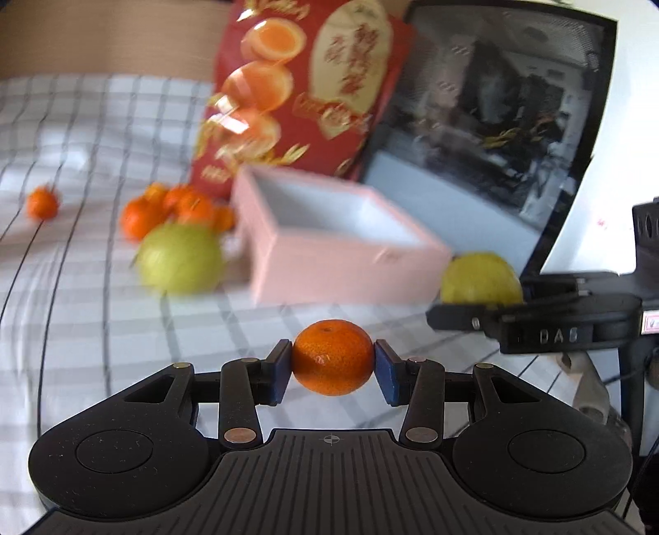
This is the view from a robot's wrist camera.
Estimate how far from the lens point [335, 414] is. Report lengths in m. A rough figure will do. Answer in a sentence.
Seen from the camera, point [335, 414] lies at a depth of 0.18 m.
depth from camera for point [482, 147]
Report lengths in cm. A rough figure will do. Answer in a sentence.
From the lens, point [482, 147] is about 38 cm away.
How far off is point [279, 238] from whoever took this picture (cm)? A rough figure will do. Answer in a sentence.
Measured from the camera, point [279, 238] is 22 cm away.
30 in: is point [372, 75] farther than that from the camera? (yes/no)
no
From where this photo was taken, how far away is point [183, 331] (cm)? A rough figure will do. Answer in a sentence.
Measured from the camera, point [183, 331] is 19 cm away.
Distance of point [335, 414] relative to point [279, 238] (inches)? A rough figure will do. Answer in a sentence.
The segment joining point [279, 238] and point [335, 414] has a length of 5 in.
